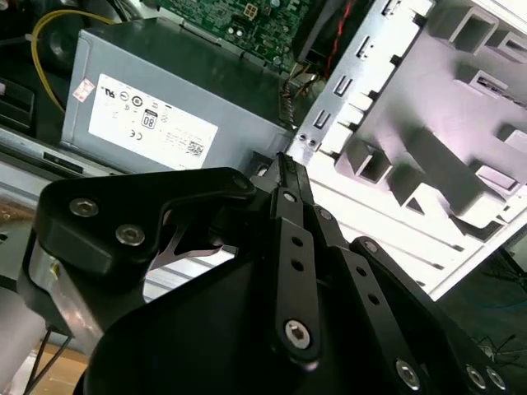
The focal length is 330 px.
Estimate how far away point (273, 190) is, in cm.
12.5
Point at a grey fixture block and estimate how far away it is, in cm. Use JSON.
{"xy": [474, 203], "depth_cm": 24.6}
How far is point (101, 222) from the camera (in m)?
0.074
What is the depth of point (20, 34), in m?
0.305
